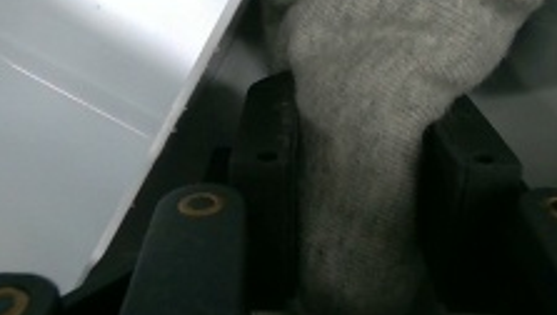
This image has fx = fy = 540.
> camera-to-spot at pixel (13, 71) minus camera-to-spot at pixel (483, 138) in centimeters?
5.2 cm
> The spot at pixel (483, 138) from the spot at pixel (485, 208), distance in centimeters?
1.0 cm
> Work out how far the spot at pixel (318, 61) is from the camera's viewpoint. Report lengths in centimeters.
8.2 cm
> Which of the spot at pixel (485, 208) and the spot at pixel (243, 68) is the camera farther from?
the spot at pixel (243, 68)
> Not the pixel distance, the real one: how far is the spot at pixel (550, 98) from the spot at pixel (243, 68) in centimeters?
6.1 cm
> Is the spot at pixel (550, 98) farther from the camera than the spot at pixel (93, 143), or is it the other way around?
the spot at pixel (93, 143)
> How far apart, point to point, are the spot at pixel (318, 61) and the spot at pixel (13, 71) in centimeters?
8.1 cm
